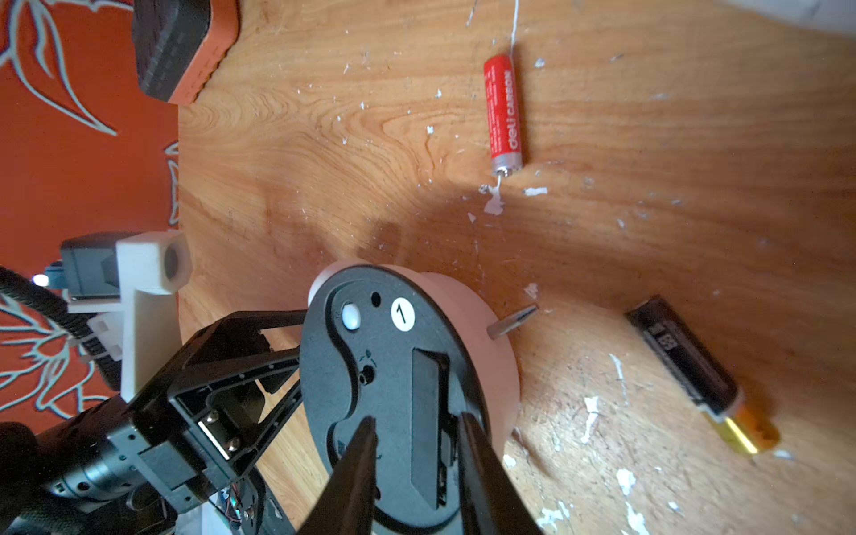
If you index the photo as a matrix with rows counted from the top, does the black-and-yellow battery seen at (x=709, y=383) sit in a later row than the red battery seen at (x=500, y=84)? yes
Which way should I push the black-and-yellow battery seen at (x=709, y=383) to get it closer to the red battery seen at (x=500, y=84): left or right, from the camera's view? left
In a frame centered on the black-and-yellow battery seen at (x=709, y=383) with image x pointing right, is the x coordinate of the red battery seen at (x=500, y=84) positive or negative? negative
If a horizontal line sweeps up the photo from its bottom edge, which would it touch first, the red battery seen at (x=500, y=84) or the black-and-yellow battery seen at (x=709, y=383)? the black-and-yellow battery
